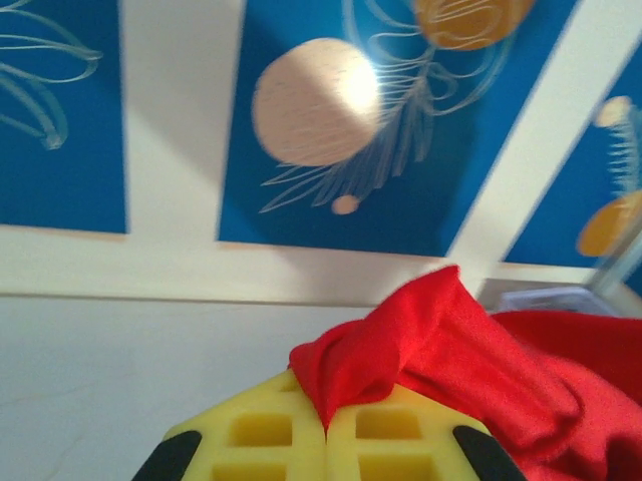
Looking through the camera, the point at (227, 321) is about 647 mm away.
From the look of it, the point at (91, 425) is 468 mm from the camera.
From the lens, the point at (155, 42) is about 435 mm away.
In the real scene, the point at (155, 42) and the point at (414, 210) are separated by 436 mm, point to point.
